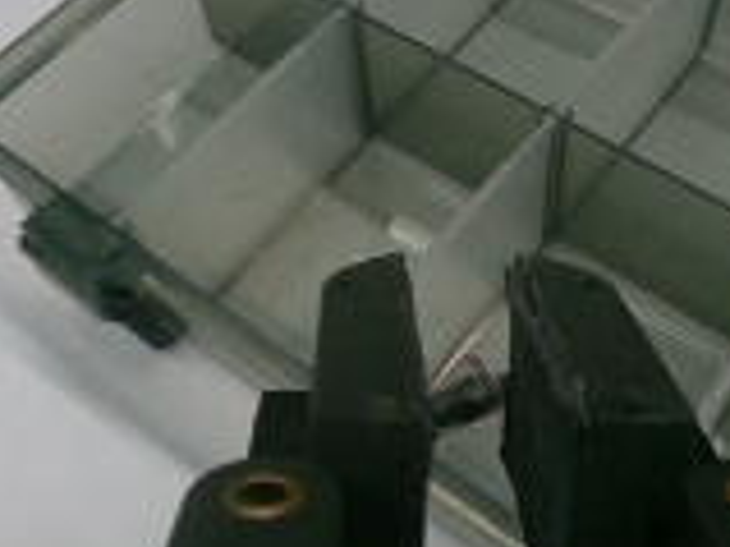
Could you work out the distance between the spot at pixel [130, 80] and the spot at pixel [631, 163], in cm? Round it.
Best guess: 12 cm.
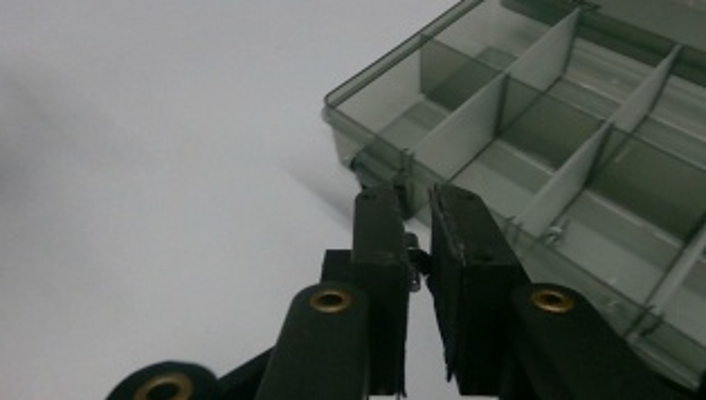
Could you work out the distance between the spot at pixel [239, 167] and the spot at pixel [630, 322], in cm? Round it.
Best guess: 18 cm.
